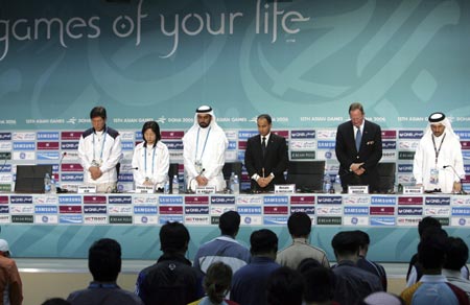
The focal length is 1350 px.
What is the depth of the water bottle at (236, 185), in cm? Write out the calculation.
Edges: (235, 174), (235, 194)
Actual size ≈ 23.5 cm
Size in pixels = 194 − 174 = 20 px
Depth = focal length × actual size ÷ size in pixels = 1350 × 23.5 ÷ 20 = 1586.2 cm
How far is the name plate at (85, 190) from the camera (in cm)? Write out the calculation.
Edges: (77, 189), (96, 189)
Actual size ≈ 20.6 cm
Size in pixels = 96 − 77 = 19 px
Depth = focal length × actual size ÷ size in pixels = 1350 × 20.6 ÷ 19 = 1463.7 cm
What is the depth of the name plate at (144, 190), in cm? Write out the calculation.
Edges: (134, 189), (154, 190)
Actual size ≈ 21.3 cm
Size in pixels = √((154 − 134)² + (190 − 189)²) = 20 px
Depth = focal length × actual size ÷ size in pixels = 1350 × 21.3 ÷ 20 = 1437.8 cm
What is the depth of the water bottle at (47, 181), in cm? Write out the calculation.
Edges: (47, 172), (47, 193)
Actual size ≈ 23.6 cm
Size in pixels = 193 − 172 = 21 px
Depth = focal length × actual size ÷ size in pixels = 1350 × 23.6 ÷ 21 = 1517.1 cm
